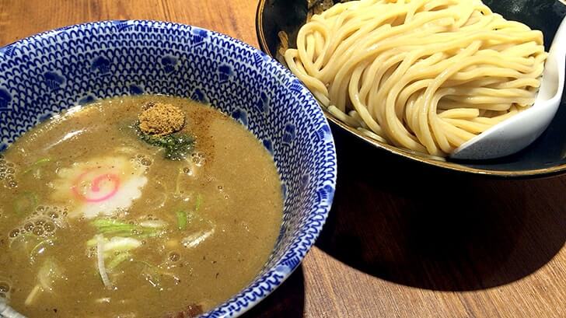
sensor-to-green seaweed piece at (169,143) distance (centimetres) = 41.4
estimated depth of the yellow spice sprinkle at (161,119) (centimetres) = 41.8
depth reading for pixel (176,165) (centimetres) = 40.1
